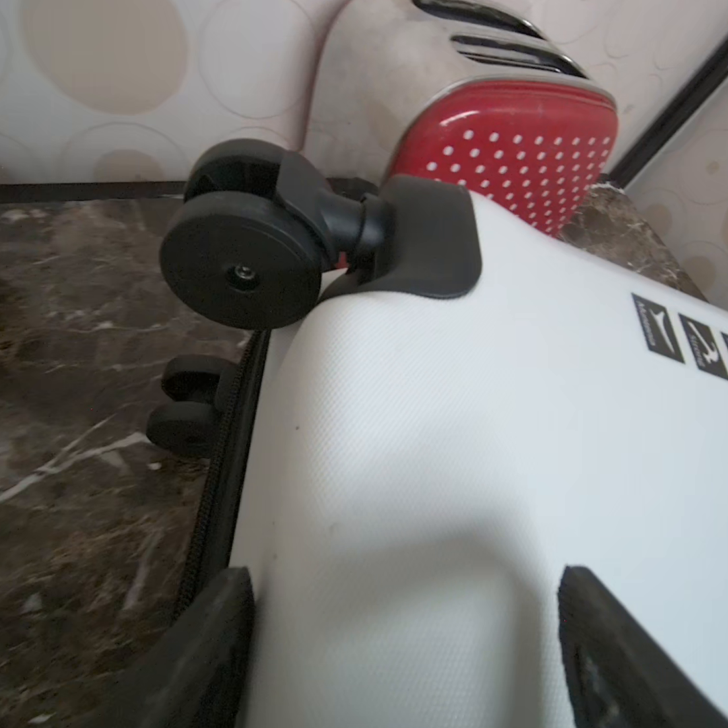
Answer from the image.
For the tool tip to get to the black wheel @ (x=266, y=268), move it 45 mm to the left, 43 mm up and 75 mm forward.
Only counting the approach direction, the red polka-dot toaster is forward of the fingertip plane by 274 mm.
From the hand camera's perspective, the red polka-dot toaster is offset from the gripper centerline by 92 mm up.
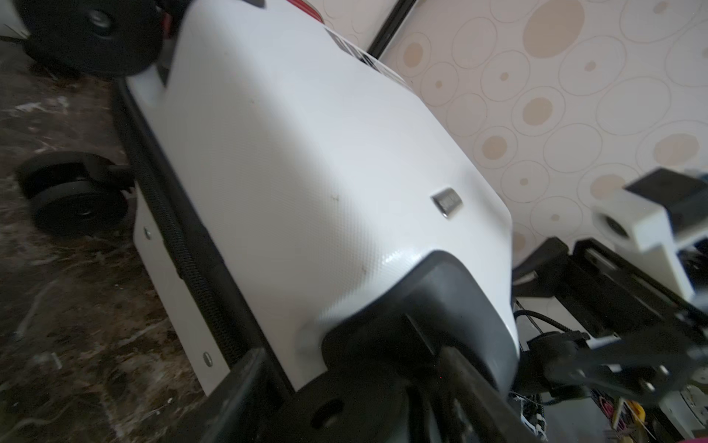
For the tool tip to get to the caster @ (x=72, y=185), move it 215 mm to the left, 24 mm up and 120 mm forward.
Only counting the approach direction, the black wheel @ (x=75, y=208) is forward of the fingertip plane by 117 mm.
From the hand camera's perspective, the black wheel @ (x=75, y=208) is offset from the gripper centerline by 8 mm up.
